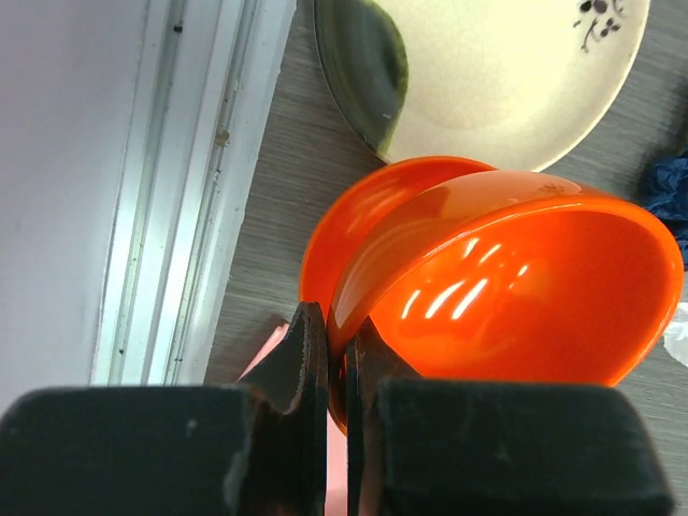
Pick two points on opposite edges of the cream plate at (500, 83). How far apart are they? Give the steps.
Actual span ~ 13.9 cm
Edge pixels: (329, 85), (621, 85)
Span in pixels = 621 - 329 = 292 px
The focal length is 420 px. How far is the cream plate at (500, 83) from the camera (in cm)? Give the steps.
Depth = focal length * actual span / span in pixels = 420 * 13.9 / 292 = 20.0 cm
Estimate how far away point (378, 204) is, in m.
0.17
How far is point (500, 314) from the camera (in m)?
0.17
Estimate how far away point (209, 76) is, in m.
0.20
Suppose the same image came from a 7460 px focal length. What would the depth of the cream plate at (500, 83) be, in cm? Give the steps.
Depth = focal length * actual span / span in pixels = 7460 * 13.9 / 292 = 355.1 cm
